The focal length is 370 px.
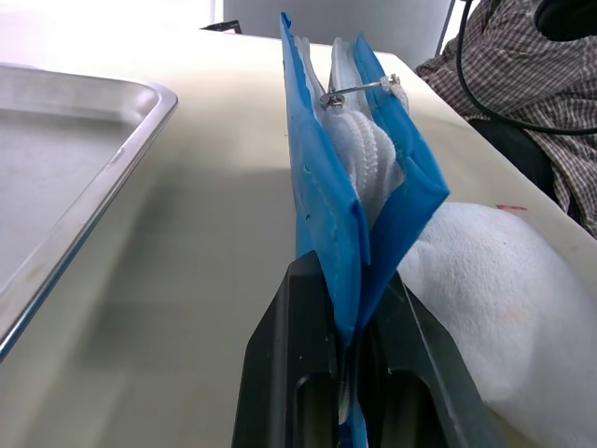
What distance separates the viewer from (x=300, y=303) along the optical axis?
6.6 cm

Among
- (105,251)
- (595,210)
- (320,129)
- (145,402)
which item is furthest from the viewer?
(595,210)

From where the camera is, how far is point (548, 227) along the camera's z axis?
0.225 metres

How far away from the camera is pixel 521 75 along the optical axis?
703 millimetres

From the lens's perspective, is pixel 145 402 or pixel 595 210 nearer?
pixel 145 402

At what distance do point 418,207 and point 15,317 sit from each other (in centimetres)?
10.7

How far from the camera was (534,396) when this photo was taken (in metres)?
0.112

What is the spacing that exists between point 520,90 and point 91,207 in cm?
82.3

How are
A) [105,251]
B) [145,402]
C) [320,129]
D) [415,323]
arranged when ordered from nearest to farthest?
[415,323] < [320,129] < [145,402] < [105,251]

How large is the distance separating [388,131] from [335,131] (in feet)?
0.040

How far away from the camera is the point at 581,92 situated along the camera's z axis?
0.718 meters

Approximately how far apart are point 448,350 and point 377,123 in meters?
0.054

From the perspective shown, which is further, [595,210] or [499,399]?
[595,210]

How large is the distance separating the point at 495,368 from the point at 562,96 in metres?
0.841

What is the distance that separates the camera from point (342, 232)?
0.207 ft

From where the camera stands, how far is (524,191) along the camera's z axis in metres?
0.260

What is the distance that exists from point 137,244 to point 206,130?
13.4 centimetres

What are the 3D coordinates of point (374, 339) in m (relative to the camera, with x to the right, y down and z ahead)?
(0.012, 0.019, 0.061)

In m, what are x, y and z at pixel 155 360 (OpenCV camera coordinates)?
(-0.046, 0.044, 0.117)

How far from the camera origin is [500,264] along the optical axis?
12.2 centimetres

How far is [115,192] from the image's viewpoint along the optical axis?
0.514 feet

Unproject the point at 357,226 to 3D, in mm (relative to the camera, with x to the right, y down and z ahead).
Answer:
(10, 0, 62)

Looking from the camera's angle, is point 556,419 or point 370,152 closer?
point 370,152
